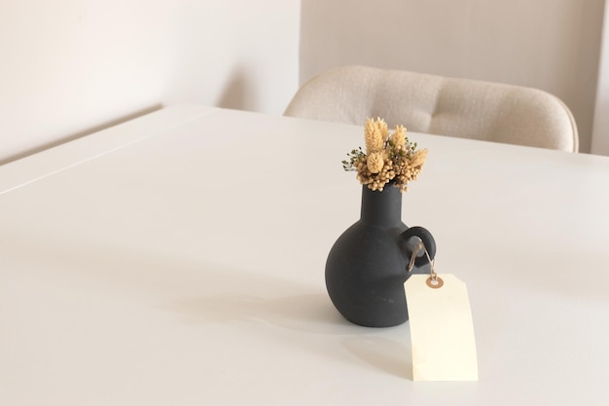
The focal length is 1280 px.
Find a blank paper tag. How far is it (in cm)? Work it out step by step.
Location: (441, 330)
Edges: (428, 275), (450, 380)
Size in the image = sqrt((450 - 428)**2 + (380 - 275)**2) = 107 px
Real size ~ 10.6 cm
Distance = focal length * real size / size in the image = 1280 * 10.6 / 107 = 126.8 cm
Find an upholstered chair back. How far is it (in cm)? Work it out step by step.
Location: (440, 107)
Edges: (300, 90), (574, 122)
Size in the image = sqrt((574 - 300)**2 + (122 - 90)**2) = 276 px
Real size ~ 51.7 cm
Distance = focal length * real size / size in the image = 1280 * 51.7 / 276 = 239.8 cm
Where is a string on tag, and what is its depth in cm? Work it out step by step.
Location: (432, 272)
Edges: (416, 238), (438, 288)
Size in the image = sqrt((438 - 416)**2 + (288 - 238)**2) = 55 px
Real size ~ 5.5 cm
Distance = focal length * real size / size in the image = 1280 * 5.5 / 55 = 128.0 cm
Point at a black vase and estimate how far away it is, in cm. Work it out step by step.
Location: (376, 262)
Edges: (361, 324), (394, 187)
Size in the image = sqrt((394 - 361)**2 + (324 - 187)**2) = 141 px
Real size ~ 14.5 cm
Distance = focal length * real size / size in the image = 1280 * 14.5 / 141 = 131.6 cm
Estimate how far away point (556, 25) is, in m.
2.835
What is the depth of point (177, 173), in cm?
185.3
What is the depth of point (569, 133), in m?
2.241
